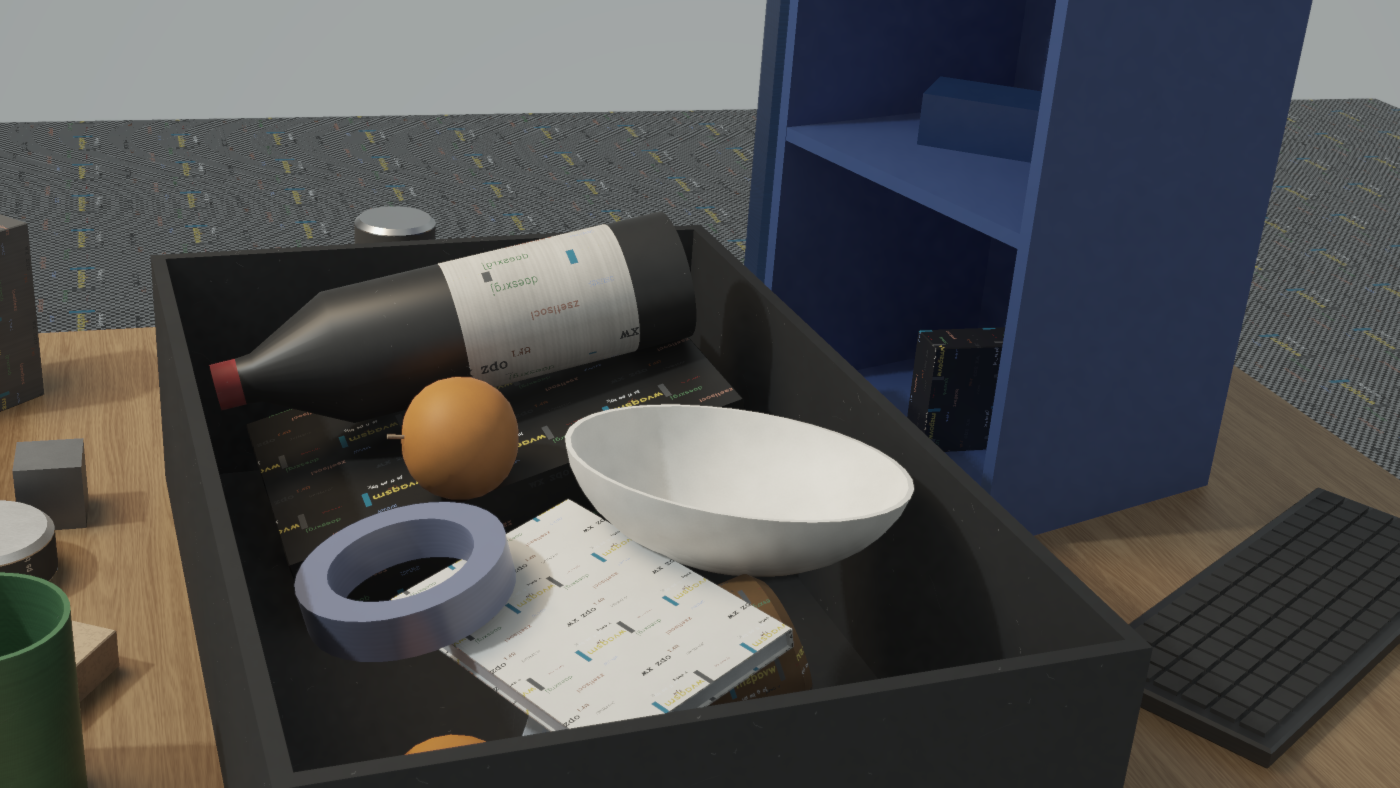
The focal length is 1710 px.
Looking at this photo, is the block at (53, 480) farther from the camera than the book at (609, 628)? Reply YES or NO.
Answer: YES
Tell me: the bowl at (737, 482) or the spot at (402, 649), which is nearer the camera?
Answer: spot at (402, 649)
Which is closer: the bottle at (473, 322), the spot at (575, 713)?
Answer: spot at (575, 713)
